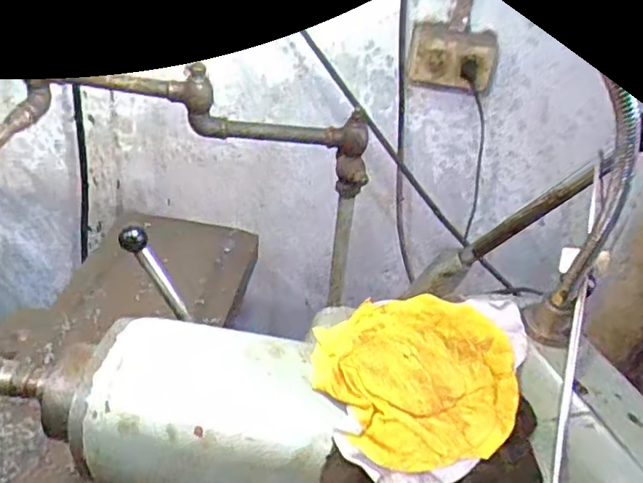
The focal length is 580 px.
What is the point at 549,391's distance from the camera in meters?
0.395

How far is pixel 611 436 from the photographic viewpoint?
367 mm

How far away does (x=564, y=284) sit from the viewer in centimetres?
40.9

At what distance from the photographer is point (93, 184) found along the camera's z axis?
1.120m

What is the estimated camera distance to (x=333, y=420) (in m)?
0.407

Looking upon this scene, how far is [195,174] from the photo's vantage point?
108.8 cm

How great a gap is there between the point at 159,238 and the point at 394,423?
1.814 ft

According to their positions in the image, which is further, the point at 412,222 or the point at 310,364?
the point at 412,222

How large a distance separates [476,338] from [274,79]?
0.644m

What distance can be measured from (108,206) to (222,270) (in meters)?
0.466

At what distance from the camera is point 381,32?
86.4cm

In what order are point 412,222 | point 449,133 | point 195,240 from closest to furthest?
1. point 195,240
2. point 449,133
3. point 412,222

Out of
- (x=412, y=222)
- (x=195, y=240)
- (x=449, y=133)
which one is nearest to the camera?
(x=195, y=240)

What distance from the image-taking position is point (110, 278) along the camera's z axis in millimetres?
754

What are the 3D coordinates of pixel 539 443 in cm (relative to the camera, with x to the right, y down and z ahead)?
(14.6, 13.5, 39.1)

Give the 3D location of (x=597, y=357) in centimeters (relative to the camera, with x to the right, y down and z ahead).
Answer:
(19.4, 8.2, 41.0)

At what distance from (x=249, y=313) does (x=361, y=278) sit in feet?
0.810

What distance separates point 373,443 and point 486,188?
2.263 ft

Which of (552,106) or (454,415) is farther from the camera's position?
(552,106)

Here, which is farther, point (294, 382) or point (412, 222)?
point (412, 222)

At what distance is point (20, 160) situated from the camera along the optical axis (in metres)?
1.121

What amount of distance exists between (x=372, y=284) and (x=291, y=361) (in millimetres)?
708

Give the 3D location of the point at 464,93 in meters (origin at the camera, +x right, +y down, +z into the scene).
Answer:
(0.214, -0.222, 0.874)
